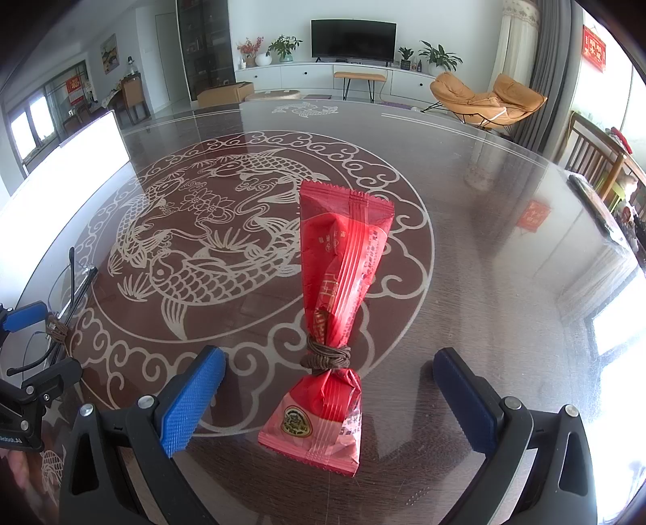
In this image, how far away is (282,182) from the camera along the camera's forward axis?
7.88 inches

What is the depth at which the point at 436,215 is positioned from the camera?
177 mm

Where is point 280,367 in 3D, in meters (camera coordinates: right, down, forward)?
(-0.022, 0.043, 0.111)

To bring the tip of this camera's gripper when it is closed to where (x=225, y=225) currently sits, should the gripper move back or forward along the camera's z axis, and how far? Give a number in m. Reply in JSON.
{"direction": "forward", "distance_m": 0.040}

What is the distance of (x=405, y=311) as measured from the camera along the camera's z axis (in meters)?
0.13

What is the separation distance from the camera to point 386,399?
0.334 ft

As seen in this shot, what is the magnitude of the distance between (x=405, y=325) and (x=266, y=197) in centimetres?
14.2

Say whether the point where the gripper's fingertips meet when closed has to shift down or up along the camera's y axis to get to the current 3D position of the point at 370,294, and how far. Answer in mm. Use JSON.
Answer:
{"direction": "up", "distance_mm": 27}

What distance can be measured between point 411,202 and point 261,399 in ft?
0.57

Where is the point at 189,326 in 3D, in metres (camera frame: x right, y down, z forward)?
(-0.077, 0.027, 0.122)

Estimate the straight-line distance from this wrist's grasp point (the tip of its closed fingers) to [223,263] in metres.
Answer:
0.08

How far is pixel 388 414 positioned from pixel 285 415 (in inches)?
1.86

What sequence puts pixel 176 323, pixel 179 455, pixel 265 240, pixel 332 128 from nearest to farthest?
1. pixel 179 455
2. pixel 176 323
3. pixel 265 240
4. pixel 332 128

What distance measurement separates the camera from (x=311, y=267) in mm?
95

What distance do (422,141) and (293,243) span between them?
0.767 ft

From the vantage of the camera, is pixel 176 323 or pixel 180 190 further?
pixel 180 190

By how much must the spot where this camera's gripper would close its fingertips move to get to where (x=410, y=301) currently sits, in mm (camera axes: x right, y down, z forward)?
(45, -24, 3)

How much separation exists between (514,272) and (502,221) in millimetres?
62

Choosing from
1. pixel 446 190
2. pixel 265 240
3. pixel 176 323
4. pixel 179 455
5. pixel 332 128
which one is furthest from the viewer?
pixel 332 128

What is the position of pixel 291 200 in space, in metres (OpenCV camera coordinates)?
(-0.028, -0.060, 0.185)

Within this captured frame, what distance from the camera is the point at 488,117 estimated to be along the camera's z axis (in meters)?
1.10

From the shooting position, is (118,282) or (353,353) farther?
(118,282)

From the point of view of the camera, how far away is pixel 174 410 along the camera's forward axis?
61 mm

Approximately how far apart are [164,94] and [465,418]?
16.691 ft

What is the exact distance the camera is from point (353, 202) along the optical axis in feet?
0.32

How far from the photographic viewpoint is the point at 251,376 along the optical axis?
0.354 ft
